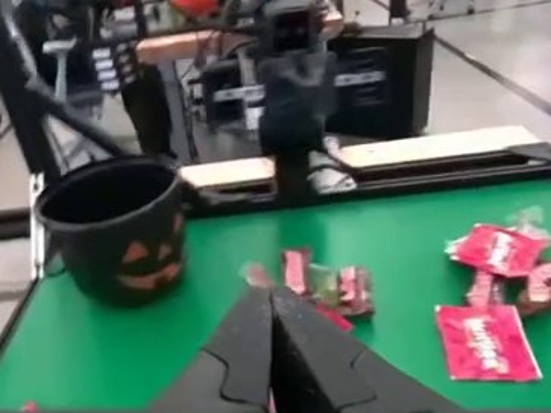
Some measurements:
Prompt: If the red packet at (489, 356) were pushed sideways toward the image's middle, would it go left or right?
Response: left

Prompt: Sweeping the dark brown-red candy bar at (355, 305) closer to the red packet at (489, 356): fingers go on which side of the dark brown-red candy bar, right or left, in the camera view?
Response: left

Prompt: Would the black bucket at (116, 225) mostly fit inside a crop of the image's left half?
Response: yes

